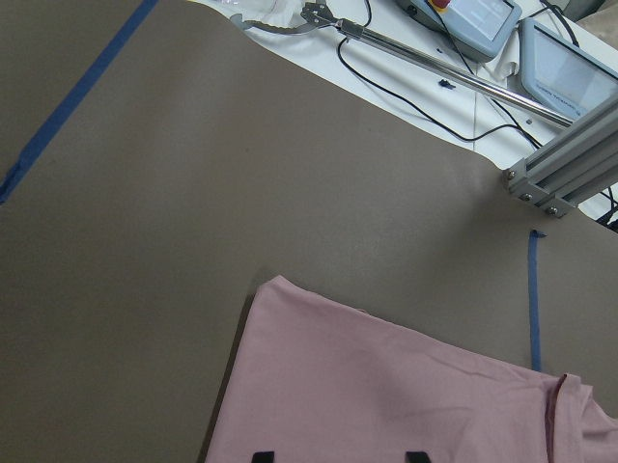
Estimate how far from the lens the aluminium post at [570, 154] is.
39.0 centimeters.
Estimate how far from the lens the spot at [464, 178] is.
43.2 centimeters.
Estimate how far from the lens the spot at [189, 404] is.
25.2 centimeters.
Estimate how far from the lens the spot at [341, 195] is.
36.4 centimeters.
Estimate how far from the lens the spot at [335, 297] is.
32.0 centimeters.
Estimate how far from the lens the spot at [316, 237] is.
33.6 centimeters.
